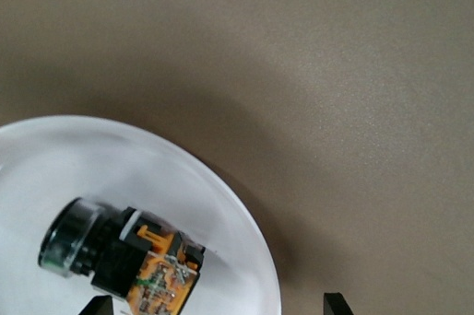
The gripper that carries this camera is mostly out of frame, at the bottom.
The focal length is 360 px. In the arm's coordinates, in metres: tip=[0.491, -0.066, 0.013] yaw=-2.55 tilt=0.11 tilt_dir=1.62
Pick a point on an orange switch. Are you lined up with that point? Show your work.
Orange switch: at (124, 262)
Where the gripper would land: (221, 282)
Offset right in the picture ≈ -0.040 m
Offset up in the picture ≈ 0.022 m
Picture right, in the arm's axes = (cos(yaw), sin(yaw)) = (cos(-2.55), sin(-2.55)) = (-0.830, -0.558)
Picture up, in the arm's axes = (-sin(yaw), cos(yaw)) = (0.558, -0.830)
Move = offset right × picture right + offset up × picture up = -0.040 × (-0.830, -0.558) + 0.022 × (0.558, -0.830) = (0.045, 0.004) m
Goal = tip + move = (0.491, -0.066) + (0.045, 0.004) = (0.536, -0.062) m
Length of the move = √(0.045² + 0.004²) = 0.045 m
Lined up (within 0.02 m)? 0.045 ≥ 0.02, so no
